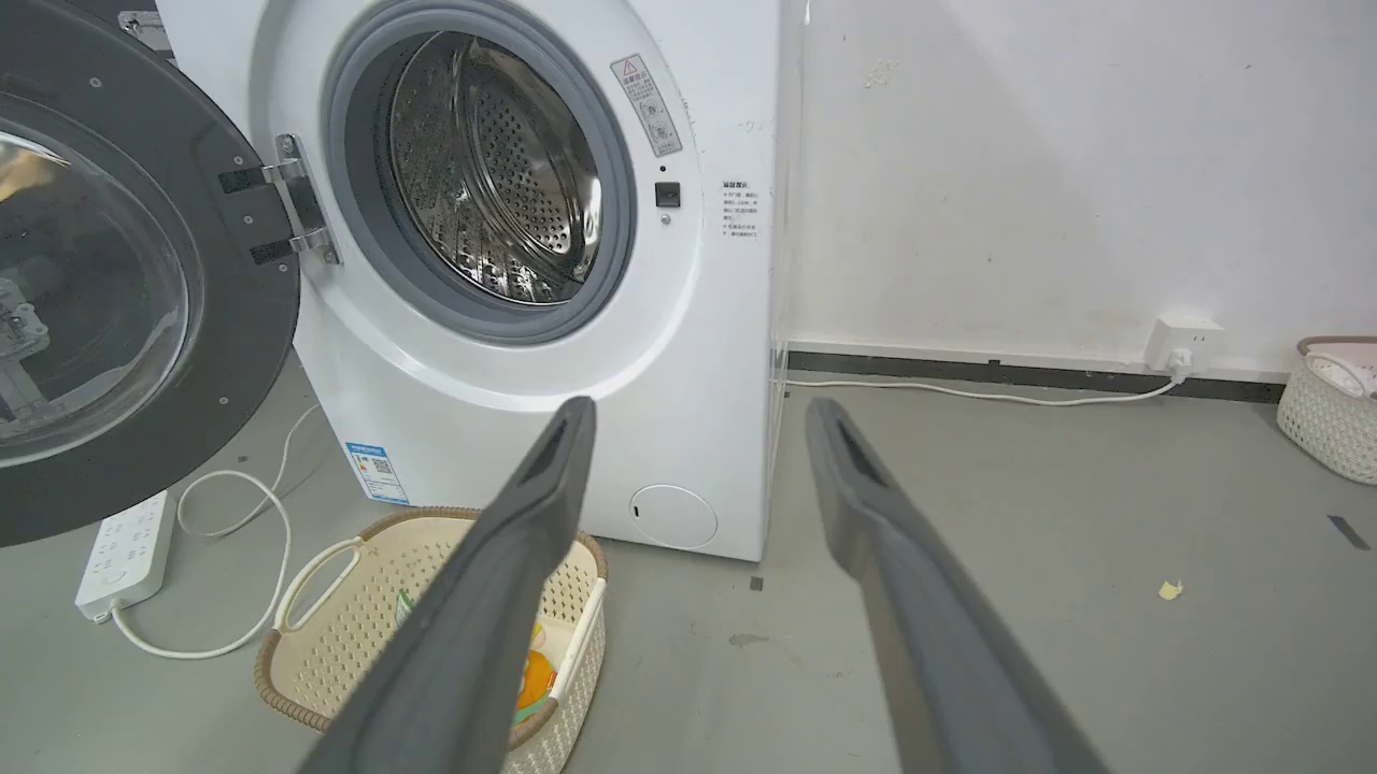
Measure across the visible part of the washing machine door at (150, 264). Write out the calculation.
True size ≈ 41.8 cm
Edges: (150, 48), (150, 497)
Apparent size = 497 - 48 = 449 px
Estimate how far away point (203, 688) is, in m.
0.587
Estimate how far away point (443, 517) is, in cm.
60.9
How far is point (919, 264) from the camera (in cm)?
95.8
